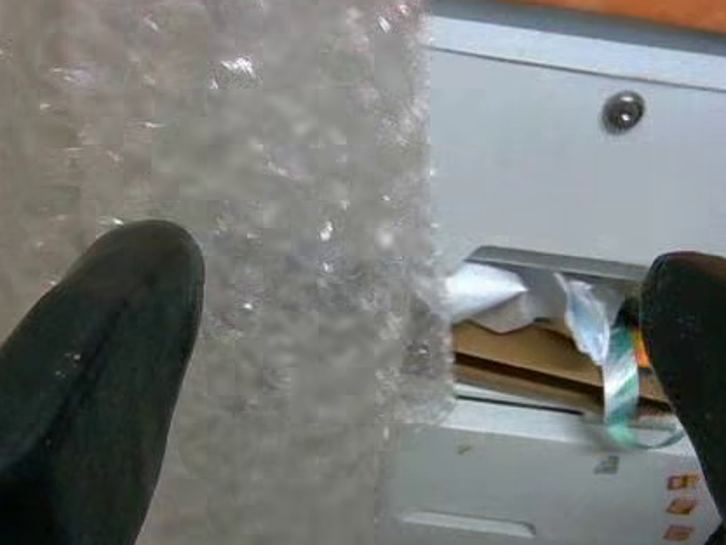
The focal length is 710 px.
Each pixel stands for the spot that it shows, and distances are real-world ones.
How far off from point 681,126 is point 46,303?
0.370 meters

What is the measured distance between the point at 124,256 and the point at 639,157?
359 mm

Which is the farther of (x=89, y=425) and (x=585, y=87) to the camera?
(x=585, y=87)

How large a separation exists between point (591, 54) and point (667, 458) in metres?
0.335

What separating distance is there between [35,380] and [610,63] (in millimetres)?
345

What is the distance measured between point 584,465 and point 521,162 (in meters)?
0.278

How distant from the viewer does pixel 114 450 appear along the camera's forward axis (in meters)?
0.071

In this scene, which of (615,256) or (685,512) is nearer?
(615,256)

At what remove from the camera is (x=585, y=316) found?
0.468 metres

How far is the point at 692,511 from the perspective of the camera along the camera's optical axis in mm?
590

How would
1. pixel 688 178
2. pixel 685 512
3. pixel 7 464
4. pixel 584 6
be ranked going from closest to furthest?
1. pixel 7 464
2. pixel 584 6
3. pixel 688 178
4. pixel 685 512

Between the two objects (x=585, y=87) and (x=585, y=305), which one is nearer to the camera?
(x=585, y=87)

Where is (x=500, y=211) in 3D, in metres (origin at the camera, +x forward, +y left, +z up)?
(0.416, -0.081, 0.036)

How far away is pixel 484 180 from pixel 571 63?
0.082 metres

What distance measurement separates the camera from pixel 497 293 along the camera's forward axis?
458 mm

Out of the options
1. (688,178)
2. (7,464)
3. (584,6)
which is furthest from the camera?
(688,178)

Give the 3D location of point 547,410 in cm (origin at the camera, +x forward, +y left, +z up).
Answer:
(52.6, -13.6, -10.1)

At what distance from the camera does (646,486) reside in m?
0.568

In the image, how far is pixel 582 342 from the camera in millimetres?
475

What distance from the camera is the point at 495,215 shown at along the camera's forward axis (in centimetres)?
41.9

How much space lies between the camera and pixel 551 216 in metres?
0.417

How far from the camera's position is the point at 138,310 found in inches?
2.94

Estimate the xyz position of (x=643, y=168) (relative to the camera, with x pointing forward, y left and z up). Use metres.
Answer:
(0.390, -0.157, 0.058)
